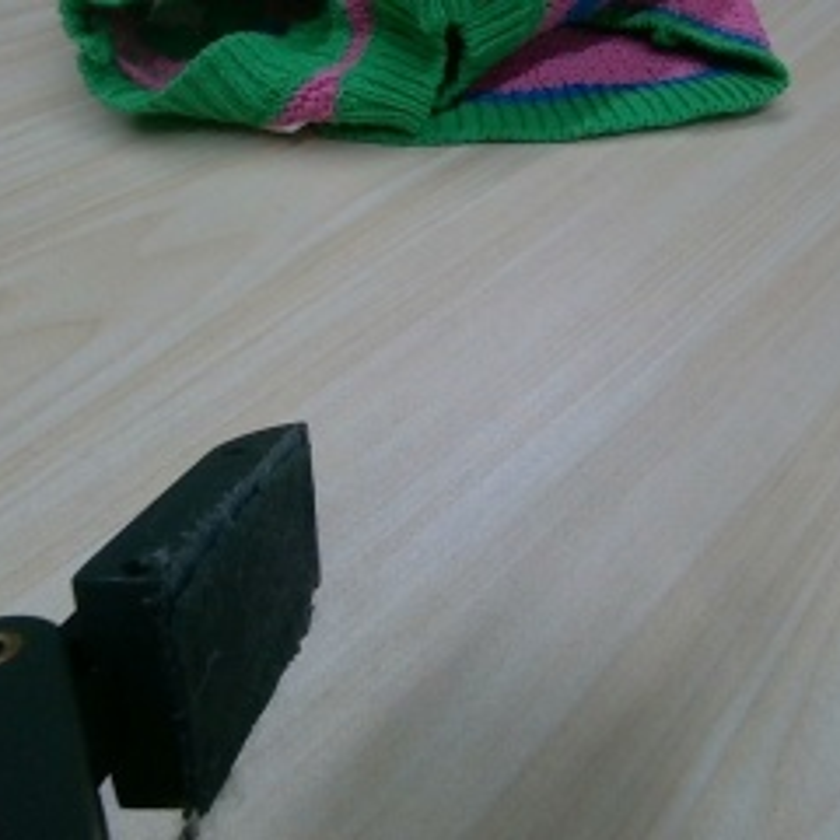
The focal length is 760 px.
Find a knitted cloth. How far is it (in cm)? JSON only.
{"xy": [393, 71], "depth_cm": 20.7}
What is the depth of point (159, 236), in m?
0.185
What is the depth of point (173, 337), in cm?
16.8
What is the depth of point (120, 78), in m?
0.206
